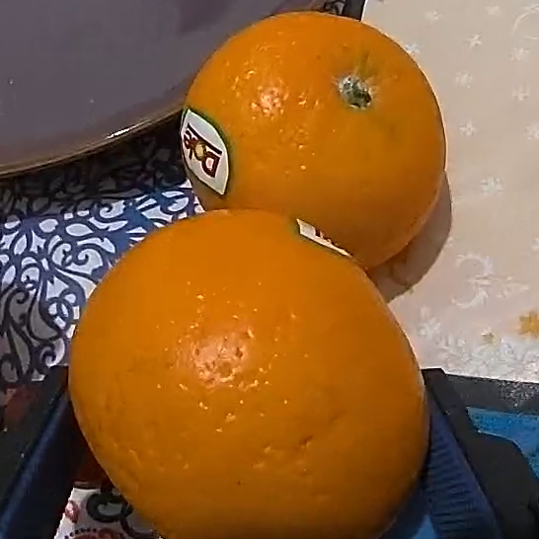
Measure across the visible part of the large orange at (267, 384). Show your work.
Physical size ≈ 4.9 cm
Edges: (119, 489), (383, 303)
Apparent size = √((383 - 119)² + (489 - 303)²) = 323 px
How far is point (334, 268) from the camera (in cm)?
9.1
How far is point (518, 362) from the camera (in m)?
0.125
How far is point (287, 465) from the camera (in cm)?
7.7
